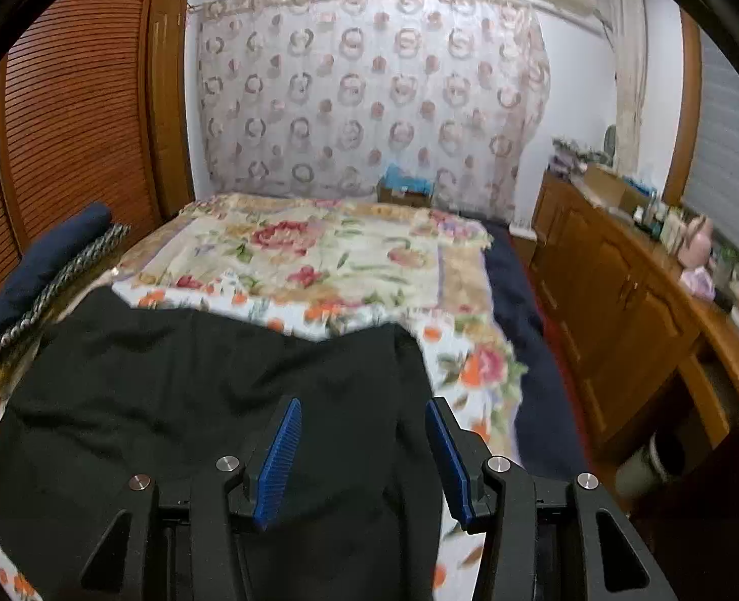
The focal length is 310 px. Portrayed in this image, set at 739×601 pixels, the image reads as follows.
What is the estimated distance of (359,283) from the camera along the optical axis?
2.723 ft

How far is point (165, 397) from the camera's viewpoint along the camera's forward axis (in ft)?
0.75

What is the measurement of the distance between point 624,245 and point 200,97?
7.934 ft

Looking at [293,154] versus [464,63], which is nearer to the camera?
[464,63]

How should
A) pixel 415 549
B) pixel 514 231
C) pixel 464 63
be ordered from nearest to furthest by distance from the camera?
pixel 415 549 < pixel 464 63 < pixel 514 231

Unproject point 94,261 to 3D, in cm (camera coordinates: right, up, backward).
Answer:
(-37.3, 6.4, -31.1)

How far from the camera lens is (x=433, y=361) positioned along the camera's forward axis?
29.4cm

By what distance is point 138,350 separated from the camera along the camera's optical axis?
0.27 meters

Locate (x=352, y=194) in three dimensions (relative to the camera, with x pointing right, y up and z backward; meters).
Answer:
(-0.104, 0.654, -1.900)

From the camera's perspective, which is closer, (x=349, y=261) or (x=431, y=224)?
(x=349, y=261)

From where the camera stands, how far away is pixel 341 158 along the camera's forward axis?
1.78 m

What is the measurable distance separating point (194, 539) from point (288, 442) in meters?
0.06

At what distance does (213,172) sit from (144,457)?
2158 millimetres

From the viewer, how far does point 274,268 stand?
869mm

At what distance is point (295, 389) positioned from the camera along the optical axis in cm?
23.9

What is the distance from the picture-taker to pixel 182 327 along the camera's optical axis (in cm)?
29.9

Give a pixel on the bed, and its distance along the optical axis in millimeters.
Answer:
(325, 254), 946 millimeters

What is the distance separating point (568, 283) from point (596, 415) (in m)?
0.67
